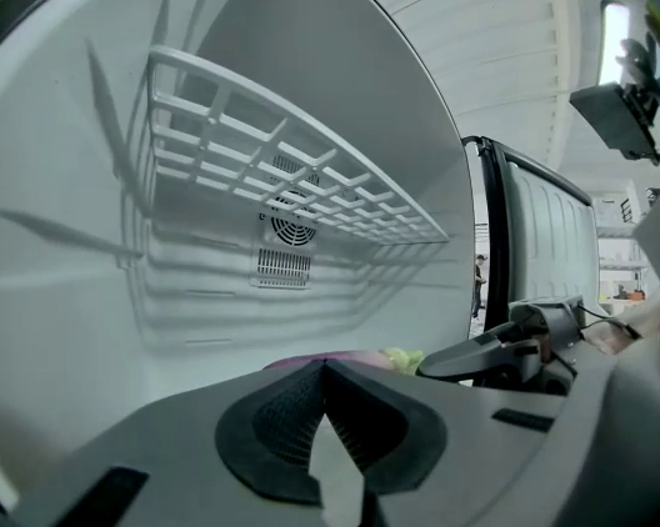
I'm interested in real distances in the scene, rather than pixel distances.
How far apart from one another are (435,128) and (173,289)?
40.0cm

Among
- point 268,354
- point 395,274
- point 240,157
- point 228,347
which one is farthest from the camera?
point 395,274

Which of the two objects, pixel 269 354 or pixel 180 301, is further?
pixel 269 354

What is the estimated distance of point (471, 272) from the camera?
250 millimetres

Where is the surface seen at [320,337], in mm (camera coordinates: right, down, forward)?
(-16, 132, 319)

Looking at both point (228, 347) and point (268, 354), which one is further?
point (268, 354)

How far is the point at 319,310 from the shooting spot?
0.32m

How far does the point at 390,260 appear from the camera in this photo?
346 mm

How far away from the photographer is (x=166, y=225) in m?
0.16

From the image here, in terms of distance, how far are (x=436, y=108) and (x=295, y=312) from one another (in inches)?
14.00

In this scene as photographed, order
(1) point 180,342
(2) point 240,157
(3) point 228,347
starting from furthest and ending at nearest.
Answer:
(3) point 228,347 > (1) point 180,342 > (2) point 240,157

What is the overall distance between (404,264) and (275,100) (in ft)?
1.02

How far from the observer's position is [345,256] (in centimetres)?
35.8

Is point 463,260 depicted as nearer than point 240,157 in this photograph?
No

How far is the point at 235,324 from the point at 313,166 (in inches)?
8.09

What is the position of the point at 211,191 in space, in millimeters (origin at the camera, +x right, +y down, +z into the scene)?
(-123, -77, 172)

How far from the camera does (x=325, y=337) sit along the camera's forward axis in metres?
0.33

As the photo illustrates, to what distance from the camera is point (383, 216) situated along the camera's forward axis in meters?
0.21

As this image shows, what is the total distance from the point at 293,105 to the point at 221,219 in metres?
0.17

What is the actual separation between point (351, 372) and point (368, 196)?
14.3cm

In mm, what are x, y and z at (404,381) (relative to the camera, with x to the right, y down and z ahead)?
(35, 54, 76)

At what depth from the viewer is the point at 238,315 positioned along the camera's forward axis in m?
0.22

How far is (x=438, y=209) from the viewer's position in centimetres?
29.3
